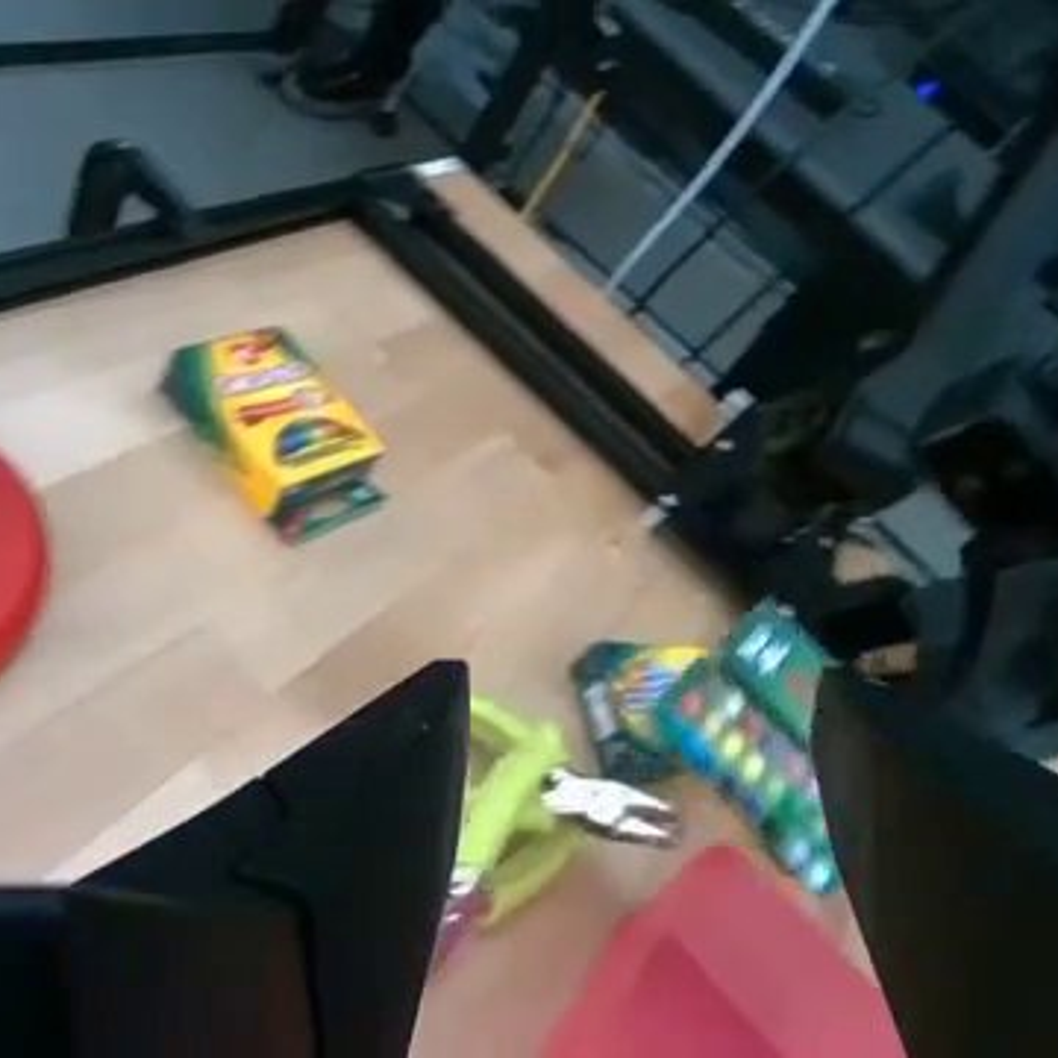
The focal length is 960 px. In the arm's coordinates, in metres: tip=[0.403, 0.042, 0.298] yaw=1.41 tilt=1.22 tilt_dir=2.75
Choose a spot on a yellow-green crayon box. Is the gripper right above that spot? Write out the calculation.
Yellow-green crayon box: pixel (251, 392)
Going straight down, the gripper lands: below the image
Gap right in the image: about -0.036 m
Gap up in the image: about 0.345 m
Image right, in the arm's axes = (cos(yaw), sin(yaw)) = (cos(1.41), sin(1.41)) = (0.160, 0.987)
Image up, in the arm's axes = (-sin(yaw), cos(yaw)) = (-0.987, 0.160)
Move = gap right * image right + gap up * image up = -0.036 * (0.160, 0.987) + 0.345 * (-0.987, 0.160) = (-0.346, 0.020) m
Target = tip + move = (0.403, 0.042) + (-0.346, 0.020) = (0.057, 0.062) m
Distance to move = sqrt((-0.346)^2 + 0.020^2) = 0.347 m
Lined up (within 0.02 m)? 0.347 >= 0.02, so no
